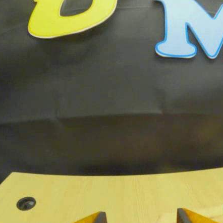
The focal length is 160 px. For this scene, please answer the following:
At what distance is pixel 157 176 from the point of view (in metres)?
0.396

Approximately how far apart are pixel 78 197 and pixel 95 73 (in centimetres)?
37.1

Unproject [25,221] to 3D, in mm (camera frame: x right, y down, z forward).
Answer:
(-214, 257, 243)

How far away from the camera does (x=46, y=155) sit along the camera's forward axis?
502 millimetres

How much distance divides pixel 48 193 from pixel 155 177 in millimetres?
297

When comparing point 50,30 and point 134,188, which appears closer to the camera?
point 134,188

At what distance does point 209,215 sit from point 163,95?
35.7 cm

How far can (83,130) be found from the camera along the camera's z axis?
0.468m

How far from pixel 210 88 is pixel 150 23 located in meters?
0.283

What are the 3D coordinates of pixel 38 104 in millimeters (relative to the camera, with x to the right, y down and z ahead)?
(-233, -33, 480)

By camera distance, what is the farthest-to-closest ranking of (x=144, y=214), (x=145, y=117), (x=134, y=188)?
(x=145, y=117) > (x=134, y=188) > (x=144, y=214)

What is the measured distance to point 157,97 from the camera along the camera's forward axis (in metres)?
0.425

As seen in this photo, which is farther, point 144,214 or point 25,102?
point 25,102

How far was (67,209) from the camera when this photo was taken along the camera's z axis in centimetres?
29.3

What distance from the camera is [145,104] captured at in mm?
433

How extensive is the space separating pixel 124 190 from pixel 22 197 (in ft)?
0.924

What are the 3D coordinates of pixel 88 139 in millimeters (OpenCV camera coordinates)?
(-71, 92, 470)

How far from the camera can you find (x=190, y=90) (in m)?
0.408

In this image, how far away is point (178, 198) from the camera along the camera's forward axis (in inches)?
11.67

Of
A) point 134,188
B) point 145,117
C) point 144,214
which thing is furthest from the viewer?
point 145,117

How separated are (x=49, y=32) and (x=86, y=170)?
54.2 cm

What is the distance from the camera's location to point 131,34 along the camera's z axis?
0.424 m

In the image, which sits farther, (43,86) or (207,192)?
(43,86)
